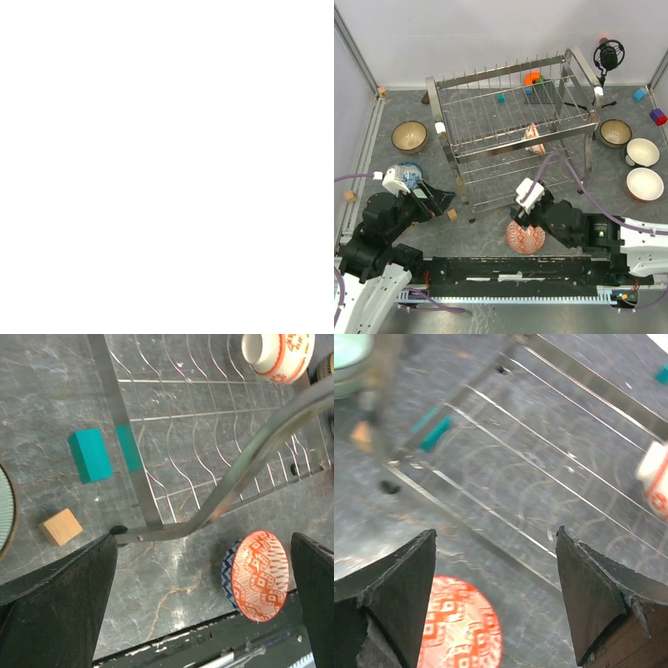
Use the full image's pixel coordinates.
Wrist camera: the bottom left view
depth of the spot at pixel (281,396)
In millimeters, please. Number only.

557

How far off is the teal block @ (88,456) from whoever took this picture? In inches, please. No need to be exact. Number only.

12

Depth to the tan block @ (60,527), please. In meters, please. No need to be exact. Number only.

0.28

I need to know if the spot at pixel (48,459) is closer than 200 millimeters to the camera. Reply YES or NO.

NO

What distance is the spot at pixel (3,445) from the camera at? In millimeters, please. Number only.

287

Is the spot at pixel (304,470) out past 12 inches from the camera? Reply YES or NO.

YES

